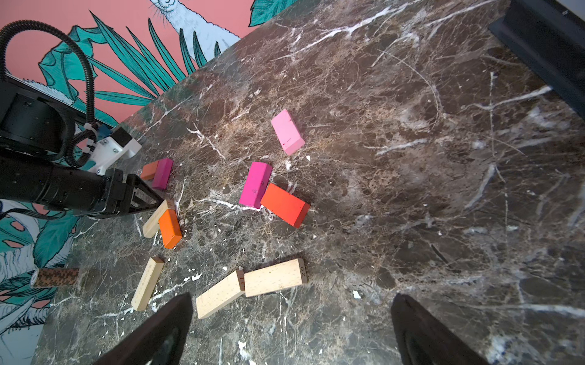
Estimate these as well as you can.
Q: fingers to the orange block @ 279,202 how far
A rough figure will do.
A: 16 cm
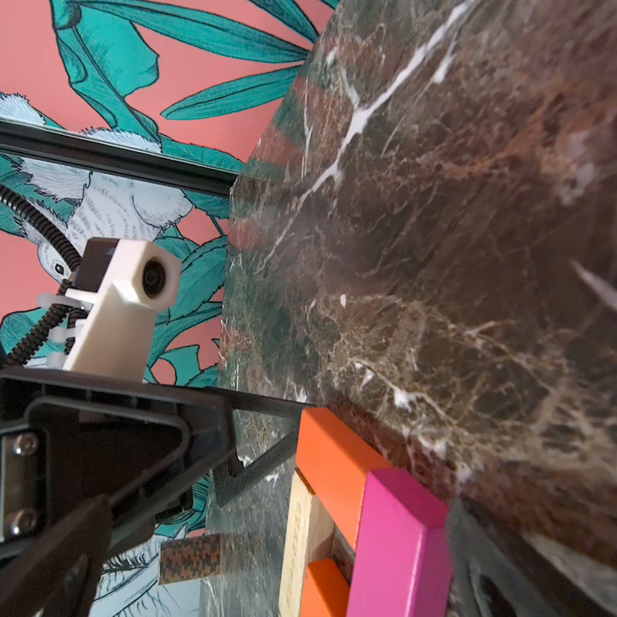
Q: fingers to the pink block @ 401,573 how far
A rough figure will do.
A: 4 cm
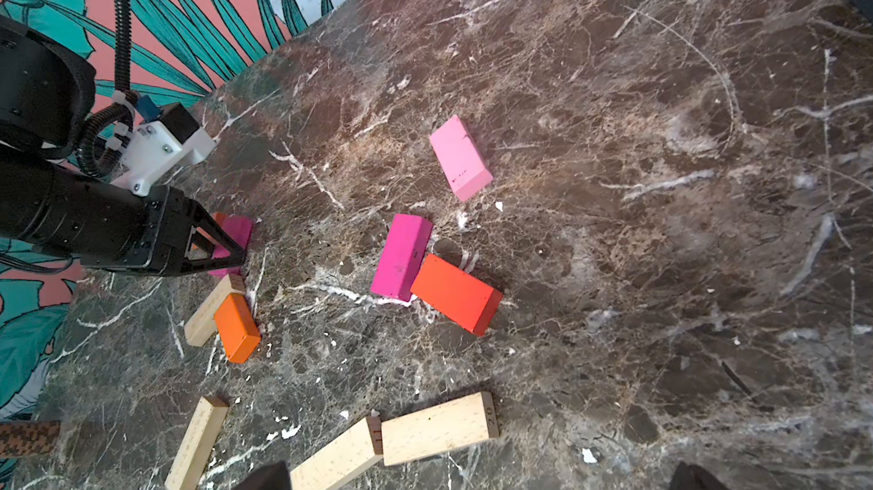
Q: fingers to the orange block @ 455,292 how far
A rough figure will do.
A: 17 cm
